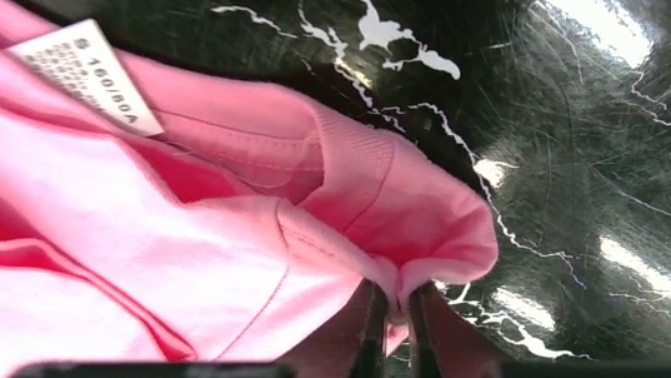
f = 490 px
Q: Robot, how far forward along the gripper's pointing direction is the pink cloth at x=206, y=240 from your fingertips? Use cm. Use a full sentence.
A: Counting only the direction the gripper points, the pink cloth at x=206, y=240 is ahead of the jaw tips by 1.2 cm.
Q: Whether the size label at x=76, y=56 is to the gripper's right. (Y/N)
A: N
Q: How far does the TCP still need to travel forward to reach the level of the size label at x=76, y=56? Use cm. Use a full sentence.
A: Moving straight along its axis, the tool tip reaches the level of the size label at x=76, y=56 after 2.5 cm.
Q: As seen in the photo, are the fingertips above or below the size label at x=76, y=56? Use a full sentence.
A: In the photo, the fingertips are below the size label at x=76, y=56.
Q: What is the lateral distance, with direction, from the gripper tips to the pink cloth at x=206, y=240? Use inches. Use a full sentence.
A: Centering the tool tip on the pink cloth at x=206, y=240 calls for a sideways translation of 2.4 in to the left.
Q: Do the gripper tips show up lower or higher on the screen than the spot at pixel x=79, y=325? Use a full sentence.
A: In the camera image, the gripper tips appear higher than the spot at pixel x=79, y=325.
